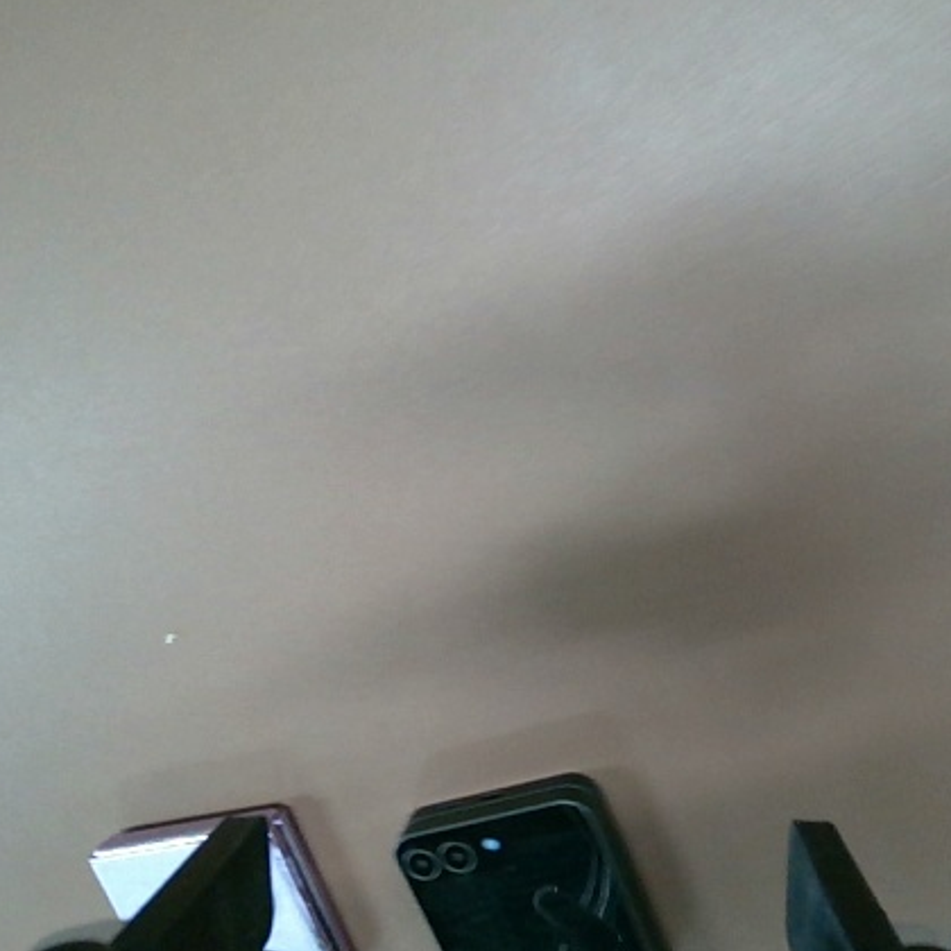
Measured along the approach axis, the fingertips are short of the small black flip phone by 5 inches.
